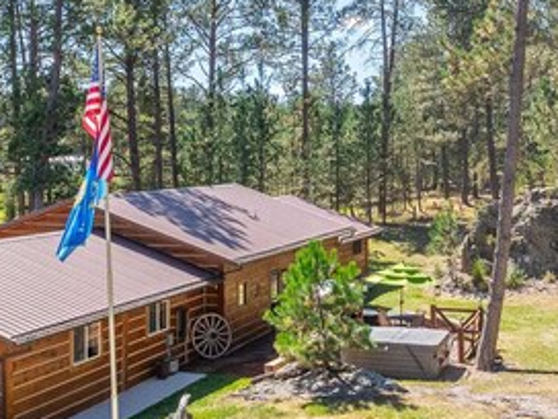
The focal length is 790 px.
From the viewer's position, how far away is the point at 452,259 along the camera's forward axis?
2978cm

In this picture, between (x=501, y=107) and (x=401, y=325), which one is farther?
(x=501, y=107)

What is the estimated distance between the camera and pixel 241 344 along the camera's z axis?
73.4 feet

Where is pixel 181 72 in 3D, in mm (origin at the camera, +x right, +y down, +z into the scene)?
(-4993, -7013, 40357)

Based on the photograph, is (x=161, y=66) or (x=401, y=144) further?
(x=401, y=144)

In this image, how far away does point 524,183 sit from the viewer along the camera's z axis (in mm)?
47258

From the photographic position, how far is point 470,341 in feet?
65.6

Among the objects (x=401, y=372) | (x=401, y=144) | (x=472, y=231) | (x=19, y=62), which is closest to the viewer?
(x=401, y=372)

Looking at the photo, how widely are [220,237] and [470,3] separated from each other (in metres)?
24.7

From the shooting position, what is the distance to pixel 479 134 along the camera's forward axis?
49531 millimetres

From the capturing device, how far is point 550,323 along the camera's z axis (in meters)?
21.8

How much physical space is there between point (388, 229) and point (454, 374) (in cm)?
2629

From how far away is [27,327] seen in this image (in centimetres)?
1424

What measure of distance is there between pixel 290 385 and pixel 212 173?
25.0m

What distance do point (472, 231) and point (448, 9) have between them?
17.0 meters

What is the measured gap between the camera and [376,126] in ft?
146

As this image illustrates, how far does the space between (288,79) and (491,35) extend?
27.3m

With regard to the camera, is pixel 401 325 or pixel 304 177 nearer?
pixel 401 325

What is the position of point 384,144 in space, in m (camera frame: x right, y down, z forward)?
(5.96, -3.69, 44.82)

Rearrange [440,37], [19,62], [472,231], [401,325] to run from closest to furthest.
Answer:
1. [401,325]
2. [472,231]
3. [19,62]
4. [440,37]

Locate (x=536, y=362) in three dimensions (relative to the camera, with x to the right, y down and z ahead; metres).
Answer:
(5.70, 3.36, 17.84)

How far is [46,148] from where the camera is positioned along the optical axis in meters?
31.7

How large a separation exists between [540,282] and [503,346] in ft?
27.9
